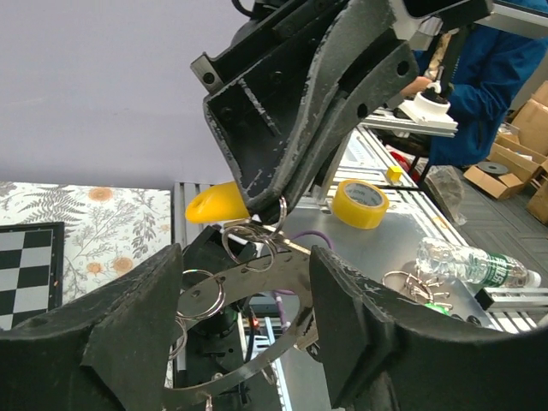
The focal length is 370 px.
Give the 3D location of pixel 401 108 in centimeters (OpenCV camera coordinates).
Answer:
(42.8, -32.9, 127.5)

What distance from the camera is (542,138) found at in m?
3.137

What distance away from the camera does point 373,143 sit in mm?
1081

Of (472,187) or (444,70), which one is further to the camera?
(472,187)

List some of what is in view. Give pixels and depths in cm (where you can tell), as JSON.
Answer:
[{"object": "keyring", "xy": [220, 299]}, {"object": "yellow-tagged key", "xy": [216, 204], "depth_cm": 15.6}, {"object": "water bottle", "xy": [473, 265]}]

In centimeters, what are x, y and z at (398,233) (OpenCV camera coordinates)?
(24.9, 5.6, 75.4)

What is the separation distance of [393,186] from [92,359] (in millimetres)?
902

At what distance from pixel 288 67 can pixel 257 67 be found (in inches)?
0.61

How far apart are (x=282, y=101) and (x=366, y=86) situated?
0.040 m

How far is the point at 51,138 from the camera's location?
60.4cm

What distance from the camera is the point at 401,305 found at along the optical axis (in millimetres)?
87

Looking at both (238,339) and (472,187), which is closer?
(238,339)

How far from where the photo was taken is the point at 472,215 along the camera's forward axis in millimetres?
2579

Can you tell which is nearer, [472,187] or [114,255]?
[114,255]

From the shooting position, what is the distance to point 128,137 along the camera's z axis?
25.11 inches

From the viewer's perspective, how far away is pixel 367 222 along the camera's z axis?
0.732 meters

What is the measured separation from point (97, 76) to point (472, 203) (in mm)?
2746

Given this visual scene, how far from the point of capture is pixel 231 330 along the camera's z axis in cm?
47.0
